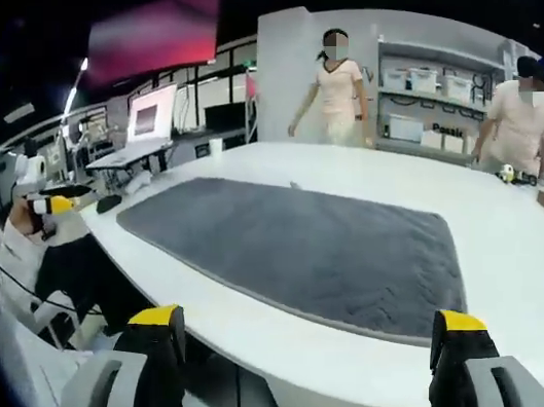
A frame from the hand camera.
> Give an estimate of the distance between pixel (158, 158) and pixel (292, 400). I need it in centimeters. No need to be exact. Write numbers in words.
one hundred two centimetres
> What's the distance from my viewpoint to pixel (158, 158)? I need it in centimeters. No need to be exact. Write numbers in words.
ninety-one centimetres
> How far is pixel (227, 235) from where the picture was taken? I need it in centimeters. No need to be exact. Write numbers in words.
thirty-six centimetres
